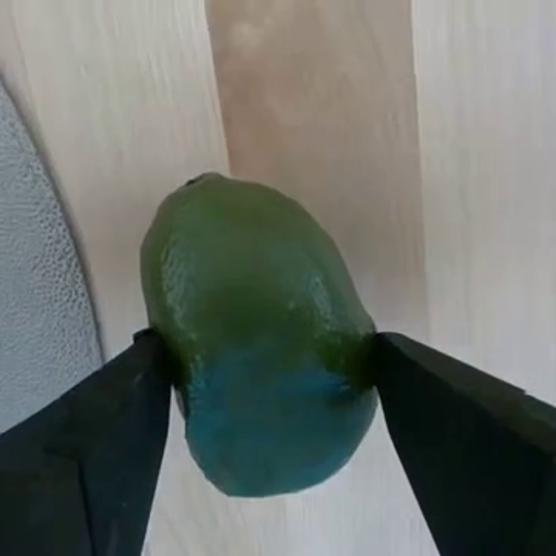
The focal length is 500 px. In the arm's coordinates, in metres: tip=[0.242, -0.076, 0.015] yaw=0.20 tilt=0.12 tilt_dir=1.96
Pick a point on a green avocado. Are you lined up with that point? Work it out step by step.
Green avocado: pixel (258, 354)
Spot straight below the gripper: (272, 359)
Offset right in the image ~ -0.004 m
Offset up in the image ~ 0.007 m
Image right, in the arm's axes = (cos(yaw), sin(yaw)) = (cos(0.20), sin(0.20)) = (0.980, 0.199)
Image up, in the arm's axes = (-sin(yaw), cos(yaw)) = (-0.199, 0.980)
Move = offset right * image right + offset up * image up = -0.004 * (0.980, 0.199) + 0.007 * (-0.199, 0.980) = (-0.005, 0.006) m
Goal = tip + move = (0.242, -0.076) + (-0.005, 0.006) = (0.237, -0.070) m
Length of the move = sqrt((-0.005)**2 + 0.006**2) = 0.008 m
Lined up (within 0.02 m)? 0.008 < 0.02, so yes
